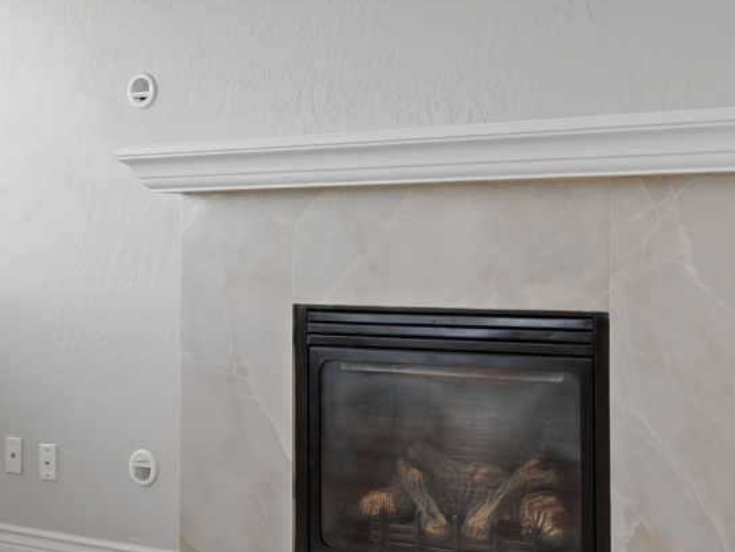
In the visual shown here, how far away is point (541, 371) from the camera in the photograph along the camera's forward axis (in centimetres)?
197

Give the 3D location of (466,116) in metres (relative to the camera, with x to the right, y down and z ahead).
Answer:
(0.24, -0.38, 2.07)

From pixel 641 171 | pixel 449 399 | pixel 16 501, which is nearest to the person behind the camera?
pixel 641 171

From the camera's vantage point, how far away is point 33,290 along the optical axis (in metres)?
2.71

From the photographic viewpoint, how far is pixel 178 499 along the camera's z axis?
8.09ft

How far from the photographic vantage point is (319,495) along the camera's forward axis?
7.35ft

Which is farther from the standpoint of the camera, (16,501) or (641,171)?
(16,501)

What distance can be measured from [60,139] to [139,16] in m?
0.44

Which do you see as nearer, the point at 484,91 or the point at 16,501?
the point at 484,91

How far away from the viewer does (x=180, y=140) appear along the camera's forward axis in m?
2.45

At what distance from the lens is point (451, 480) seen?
2.10 meters

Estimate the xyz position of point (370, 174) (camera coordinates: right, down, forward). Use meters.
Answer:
(0.01, -0.24, 2.04)

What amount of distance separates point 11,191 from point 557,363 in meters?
1.76

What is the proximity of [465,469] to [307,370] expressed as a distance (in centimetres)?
47

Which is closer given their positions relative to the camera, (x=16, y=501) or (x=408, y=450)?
(x=408, y=450)

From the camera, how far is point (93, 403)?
8.56ft

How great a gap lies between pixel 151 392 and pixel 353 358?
68 centimetres

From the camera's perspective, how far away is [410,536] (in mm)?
2144

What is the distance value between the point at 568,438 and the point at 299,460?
2.27ft

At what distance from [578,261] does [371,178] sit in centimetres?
51

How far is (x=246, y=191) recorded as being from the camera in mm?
2273

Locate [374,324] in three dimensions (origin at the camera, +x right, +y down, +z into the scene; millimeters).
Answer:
(18, 117, 2140)

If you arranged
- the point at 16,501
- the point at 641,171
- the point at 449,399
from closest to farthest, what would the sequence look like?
the point at 641,171 < the point at 449,399 < the point at 16,501
